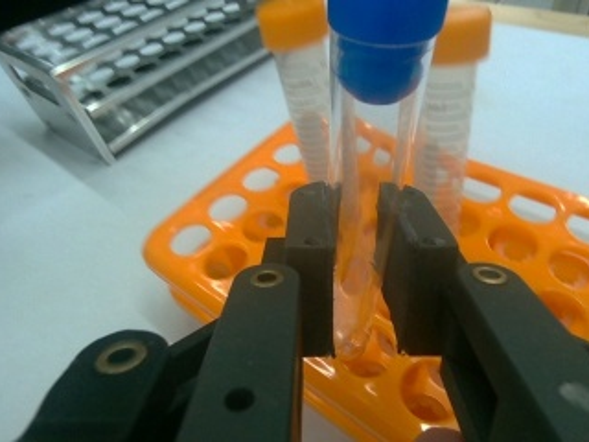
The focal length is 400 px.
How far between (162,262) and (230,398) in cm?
12.6

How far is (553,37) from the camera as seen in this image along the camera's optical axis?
0.341 m

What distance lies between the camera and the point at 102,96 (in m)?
0.286

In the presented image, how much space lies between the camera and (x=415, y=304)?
7.8 centimetres

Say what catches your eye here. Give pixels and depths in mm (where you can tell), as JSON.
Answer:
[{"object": "orange rack", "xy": [527, 249], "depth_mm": 146}, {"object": "blue-capped tube", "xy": [369, 166]}]

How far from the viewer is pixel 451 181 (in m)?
0.110

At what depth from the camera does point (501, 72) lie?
0.315 metres

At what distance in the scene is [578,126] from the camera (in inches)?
10.03

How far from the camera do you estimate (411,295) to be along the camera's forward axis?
0.252ft

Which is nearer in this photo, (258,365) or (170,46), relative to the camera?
(258,365)

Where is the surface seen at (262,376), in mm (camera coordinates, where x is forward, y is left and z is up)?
(52, 4, -20)

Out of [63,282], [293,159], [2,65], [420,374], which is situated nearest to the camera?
[420,374]

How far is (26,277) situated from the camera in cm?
24.1

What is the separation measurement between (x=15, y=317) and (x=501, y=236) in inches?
9.59

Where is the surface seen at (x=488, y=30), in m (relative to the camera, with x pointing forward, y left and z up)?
(0.095, -0.048, 0.047)

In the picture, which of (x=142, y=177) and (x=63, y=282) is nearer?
(x=63, y=282)

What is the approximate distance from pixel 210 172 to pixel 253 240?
0.127 m
